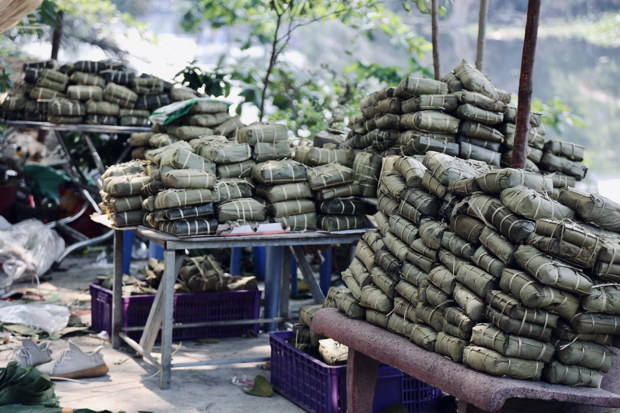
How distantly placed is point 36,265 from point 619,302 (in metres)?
6.44

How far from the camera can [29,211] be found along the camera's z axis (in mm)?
9273

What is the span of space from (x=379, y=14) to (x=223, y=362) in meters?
7.19

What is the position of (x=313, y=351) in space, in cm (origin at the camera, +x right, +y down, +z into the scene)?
(3, 102, 448)

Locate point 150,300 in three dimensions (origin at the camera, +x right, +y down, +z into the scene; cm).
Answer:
(-141, 84, 566)

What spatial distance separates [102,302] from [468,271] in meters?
3.76

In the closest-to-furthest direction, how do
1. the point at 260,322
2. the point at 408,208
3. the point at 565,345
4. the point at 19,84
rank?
the point at 565,345 → the point at 408,208 → the point at 260,322 → the point at 19,84

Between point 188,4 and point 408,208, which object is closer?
point 408,208

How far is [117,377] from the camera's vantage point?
482 centimetres

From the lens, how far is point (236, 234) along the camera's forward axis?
4672mm

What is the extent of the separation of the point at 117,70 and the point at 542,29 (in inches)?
632

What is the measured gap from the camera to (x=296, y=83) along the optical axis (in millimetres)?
10211

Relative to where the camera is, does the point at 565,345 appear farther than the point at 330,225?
No

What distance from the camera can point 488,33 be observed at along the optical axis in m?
20.9

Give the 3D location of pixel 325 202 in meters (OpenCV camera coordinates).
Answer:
(0.12, -0.03, 5.07)

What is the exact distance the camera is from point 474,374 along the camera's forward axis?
2.95 meters

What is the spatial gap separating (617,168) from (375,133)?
1320 cm

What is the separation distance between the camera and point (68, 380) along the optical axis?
15.2 ft

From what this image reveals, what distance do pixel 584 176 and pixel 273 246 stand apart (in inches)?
101

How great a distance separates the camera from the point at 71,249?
27.2 ft

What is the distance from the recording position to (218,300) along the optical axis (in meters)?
5.83

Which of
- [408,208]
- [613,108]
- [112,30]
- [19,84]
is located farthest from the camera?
[613,108]
